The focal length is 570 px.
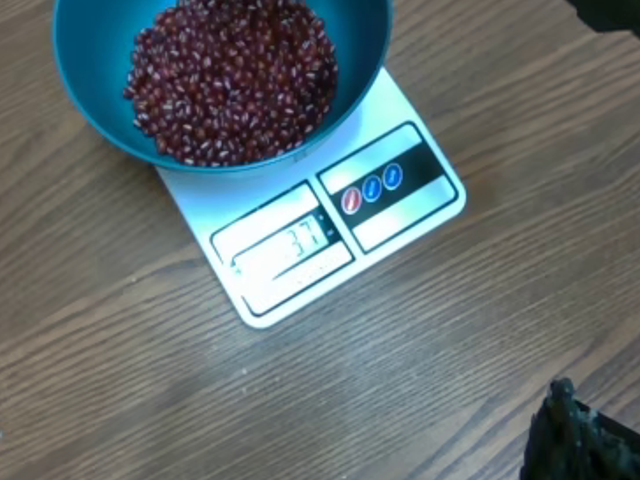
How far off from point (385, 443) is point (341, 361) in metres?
0.051

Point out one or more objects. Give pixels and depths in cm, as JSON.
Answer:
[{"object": "light-blue bowl", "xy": [97, 6], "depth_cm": 29.7}, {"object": "white scale", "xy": [310, 236], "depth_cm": 33.6}]

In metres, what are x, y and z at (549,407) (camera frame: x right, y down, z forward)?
(0.036, 0.027, 0.096)

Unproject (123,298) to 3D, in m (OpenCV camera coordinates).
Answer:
(-0.120, 0.036, 0.342)

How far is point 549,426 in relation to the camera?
0.095 meters

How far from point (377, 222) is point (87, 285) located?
0.594 feet

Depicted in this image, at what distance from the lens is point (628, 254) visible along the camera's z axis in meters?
0.358

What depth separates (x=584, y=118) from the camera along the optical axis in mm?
376

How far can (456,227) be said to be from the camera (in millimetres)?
358

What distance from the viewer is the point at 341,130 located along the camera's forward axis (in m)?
0.345

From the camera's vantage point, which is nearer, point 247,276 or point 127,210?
point 247,276

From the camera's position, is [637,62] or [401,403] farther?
[637,62]

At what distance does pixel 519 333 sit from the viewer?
34.6 cm

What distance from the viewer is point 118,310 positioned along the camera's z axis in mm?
340

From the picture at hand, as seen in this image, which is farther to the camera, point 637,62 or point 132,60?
point 637,62

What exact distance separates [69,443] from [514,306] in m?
0.272

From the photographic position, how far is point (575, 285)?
353 mm

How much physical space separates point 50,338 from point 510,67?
33.9 cm
